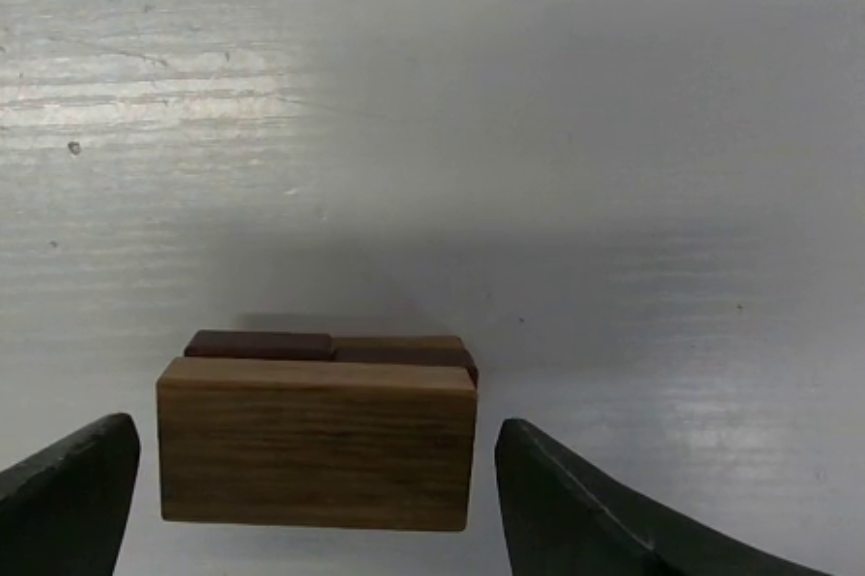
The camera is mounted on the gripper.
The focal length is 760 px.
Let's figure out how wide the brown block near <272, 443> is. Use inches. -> 1.2 in
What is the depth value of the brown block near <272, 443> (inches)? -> 5.6 in
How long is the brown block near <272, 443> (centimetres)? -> 5.8 cm
